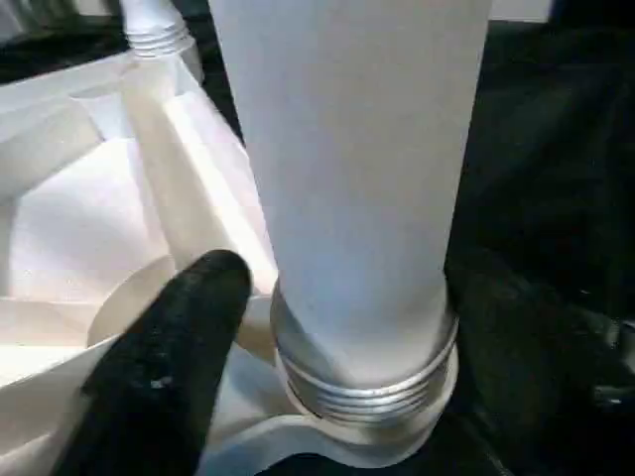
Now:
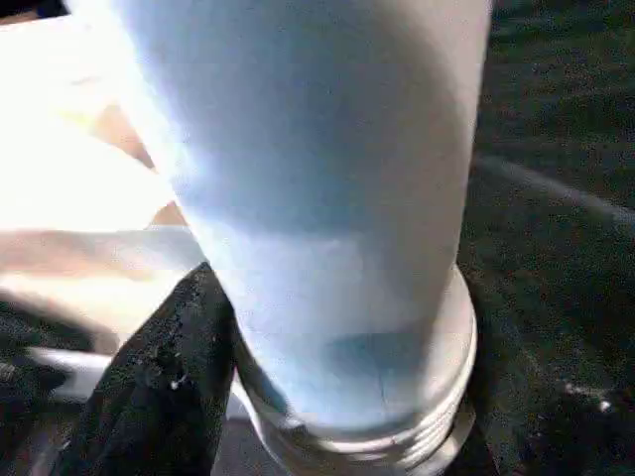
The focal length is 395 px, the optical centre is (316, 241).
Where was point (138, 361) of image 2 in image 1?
on the gripper
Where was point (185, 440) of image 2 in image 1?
on the gripper
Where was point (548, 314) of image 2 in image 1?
on the gripper
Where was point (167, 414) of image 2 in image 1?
on the gripper
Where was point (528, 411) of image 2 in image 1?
on the gripper
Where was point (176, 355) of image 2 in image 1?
on the gripper
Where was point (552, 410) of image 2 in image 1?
on the gripper
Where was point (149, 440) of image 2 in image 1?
on the gripper
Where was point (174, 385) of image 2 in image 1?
on the gripper
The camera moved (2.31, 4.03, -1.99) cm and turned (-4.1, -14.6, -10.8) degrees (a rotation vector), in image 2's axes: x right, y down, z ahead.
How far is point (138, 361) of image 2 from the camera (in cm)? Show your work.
In image 1: it moves with the camera, so can't triangulate
Depth by eye ≈ 6.4 cm
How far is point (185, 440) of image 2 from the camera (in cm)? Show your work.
In image 1: it moves with the camera, so can't triangulate
Depth by eye ≈ 6.8 cm
